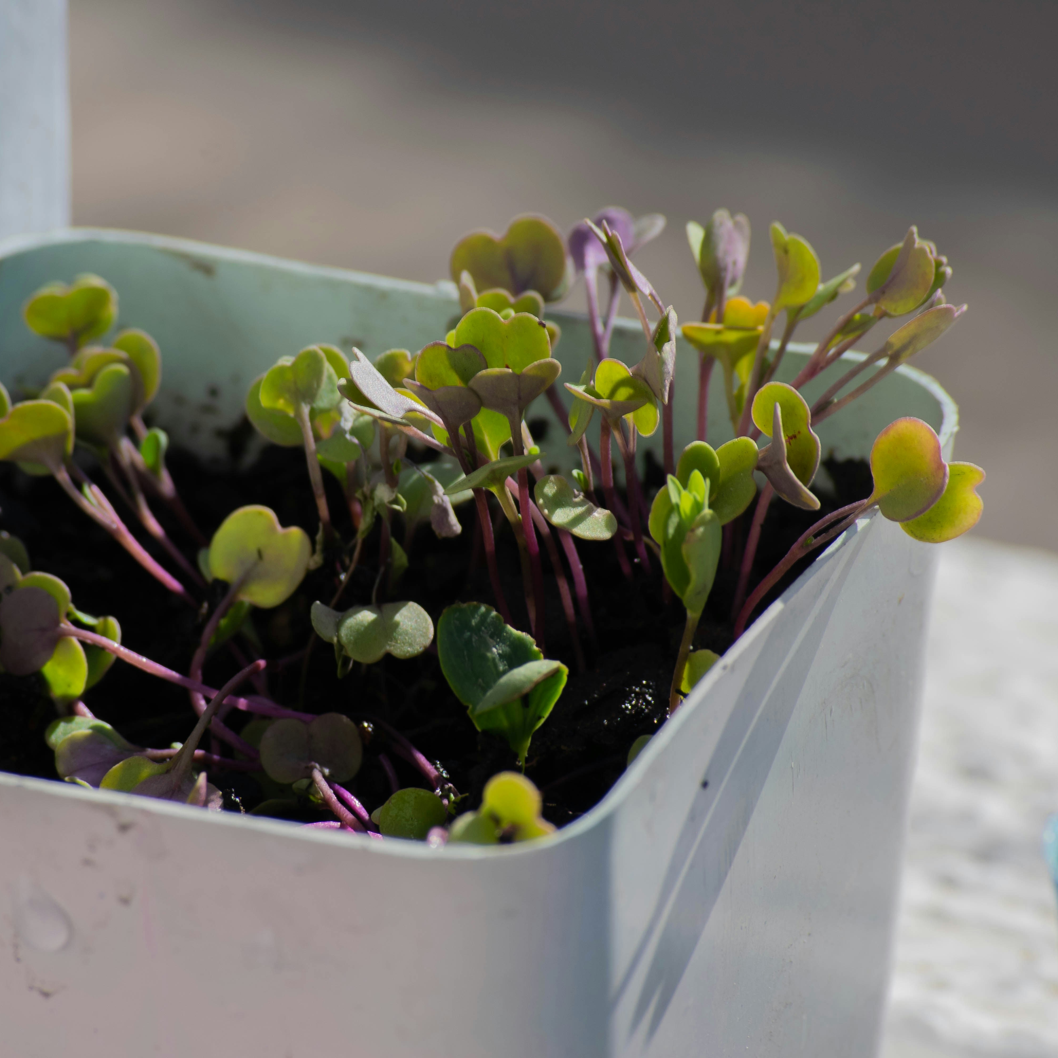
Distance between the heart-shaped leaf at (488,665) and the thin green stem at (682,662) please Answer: Just about 1.7 cm.
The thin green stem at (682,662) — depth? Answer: Roughly 17.6 cm.
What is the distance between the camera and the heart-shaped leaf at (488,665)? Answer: I'd say 17.2 cm.
